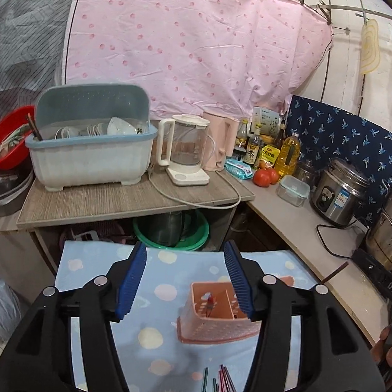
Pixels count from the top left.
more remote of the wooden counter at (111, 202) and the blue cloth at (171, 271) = wooden counter
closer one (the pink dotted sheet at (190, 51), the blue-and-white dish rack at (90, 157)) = blue-and-white dish rack
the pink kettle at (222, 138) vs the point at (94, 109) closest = point at (94, 109)
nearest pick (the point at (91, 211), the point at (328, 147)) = point at (91, 211)
